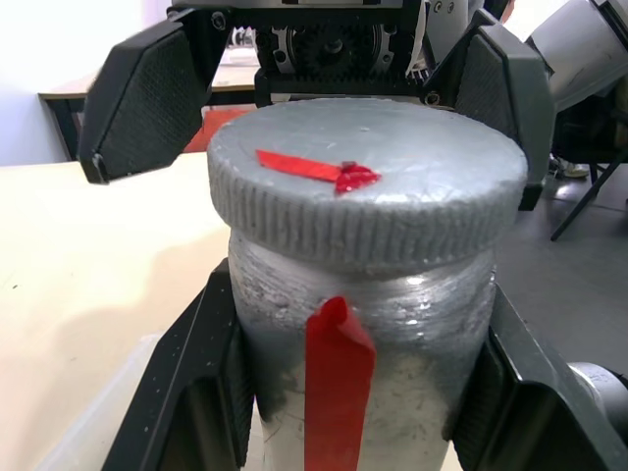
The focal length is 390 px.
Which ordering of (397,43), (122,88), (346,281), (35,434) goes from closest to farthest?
(346,281) < (122,88) < (397,43) < (35,434)

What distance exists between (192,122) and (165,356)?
0.073m

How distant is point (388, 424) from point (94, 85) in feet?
0.277

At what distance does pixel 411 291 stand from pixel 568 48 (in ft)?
0.875

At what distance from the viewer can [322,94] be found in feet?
0.434

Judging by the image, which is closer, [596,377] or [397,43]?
[397,43]

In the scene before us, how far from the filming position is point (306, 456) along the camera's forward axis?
0.068 meters

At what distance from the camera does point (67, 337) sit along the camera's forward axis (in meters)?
0.307

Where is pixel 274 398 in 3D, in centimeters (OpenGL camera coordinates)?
(-0.7, -2.9, -6.8)

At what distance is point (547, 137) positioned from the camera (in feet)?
0.227

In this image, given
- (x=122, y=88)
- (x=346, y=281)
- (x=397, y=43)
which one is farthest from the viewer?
(x=397, y=43)

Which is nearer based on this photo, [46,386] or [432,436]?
[432,436]

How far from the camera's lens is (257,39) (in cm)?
12.6

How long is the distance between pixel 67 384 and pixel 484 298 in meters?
0.304

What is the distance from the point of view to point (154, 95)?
87mm

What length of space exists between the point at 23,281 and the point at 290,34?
0.388 m

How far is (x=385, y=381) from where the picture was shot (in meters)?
0.059

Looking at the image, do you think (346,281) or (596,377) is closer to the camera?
(346,281)

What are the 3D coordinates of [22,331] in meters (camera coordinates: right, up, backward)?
(-0.241, -0.082, -0.316)

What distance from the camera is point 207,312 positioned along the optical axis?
0.222ft

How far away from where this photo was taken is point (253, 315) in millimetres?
62

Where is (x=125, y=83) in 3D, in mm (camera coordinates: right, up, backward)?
(-38, 30, -77)

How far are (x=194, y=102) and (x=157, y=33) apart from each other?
0.073 feet
